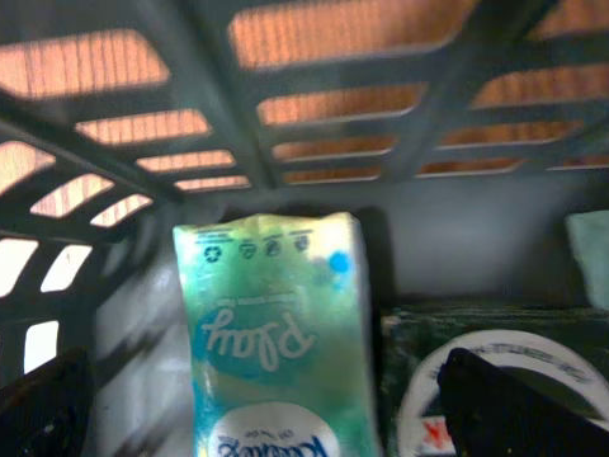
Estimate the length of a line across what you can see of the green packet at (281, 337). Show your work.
Actual span ≈ 4.8 cm
Opposite edges: (191, 344), (367, 331)
Span in the image = sqrt((367 - 191)^2 + (344 - 331)^2) = 176 px
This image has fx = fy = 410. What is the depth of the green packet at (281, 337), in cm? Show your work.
Distance from the camera = focal length * actual span / span in the image = 410 * 4.8 / 176 = 11.2 cm
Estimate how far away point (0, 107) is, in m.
0.059
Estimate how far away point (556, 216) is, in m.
0.125
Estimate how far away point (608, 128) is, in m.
0.087
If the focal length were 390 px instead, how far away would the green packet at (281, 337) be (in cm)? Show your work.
Distance from the camera = focal length * actual span / span in the image = 390 * 4.8 / 176 = 10.6 cm
